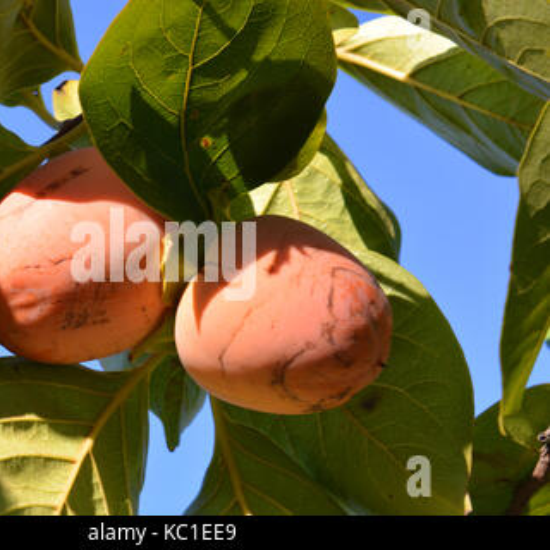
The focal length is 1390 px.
Along the viewing direction, how far away is the persimmon fruit located at column 45, row 267? Answer in a sentence.
Answer:
In this image, the depth of the persimmon fruit located at column 45, row 267 is roughly 0.433 m.
